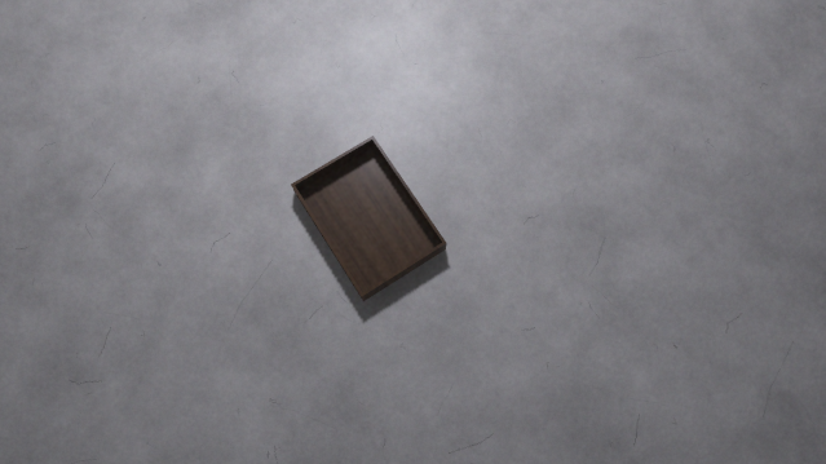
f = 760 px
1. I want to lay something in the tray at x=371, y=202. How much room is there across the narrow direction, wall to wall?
0.069 m.
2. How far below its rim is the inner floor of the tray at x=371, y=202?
0.016 m.
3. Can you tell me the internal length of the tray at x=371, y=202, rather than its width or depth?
0.098 m.
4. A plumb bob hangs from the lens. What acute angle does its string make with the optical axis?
16 deg.
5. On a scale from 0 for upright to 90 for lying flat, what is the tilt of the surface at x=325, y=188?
90 deg.
